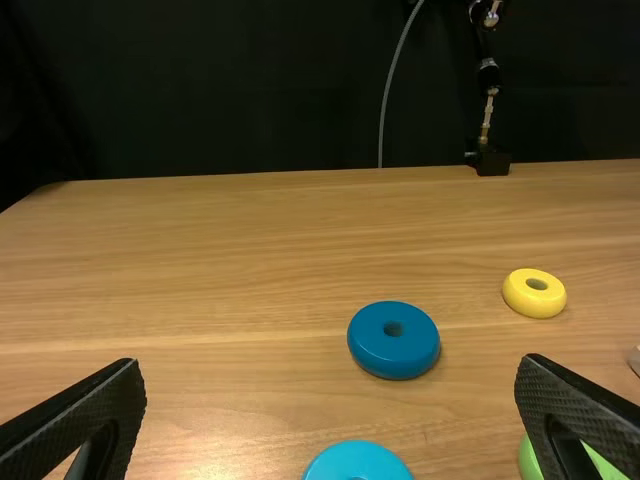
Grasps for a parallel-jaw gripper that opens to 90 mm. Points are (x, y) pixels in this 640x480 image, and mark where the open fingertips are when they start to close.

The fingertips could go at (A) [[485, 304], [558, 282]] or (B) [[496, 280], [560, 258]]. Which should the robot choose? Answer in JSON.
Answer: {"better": "A", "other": "slips"}

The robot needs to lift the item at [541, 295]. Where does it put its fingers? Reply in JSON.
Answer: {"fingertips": [[489, 285], [578, 314]]}

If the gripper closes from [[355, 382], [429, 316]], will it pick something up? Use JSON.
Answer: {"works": true}

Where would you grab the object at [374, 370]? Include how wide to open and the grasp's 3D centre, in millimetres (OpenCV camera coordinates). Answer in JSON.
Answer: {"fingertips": [[334, 337], [452, 353]], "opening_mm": 87, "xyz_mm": [51, 80, 290]}

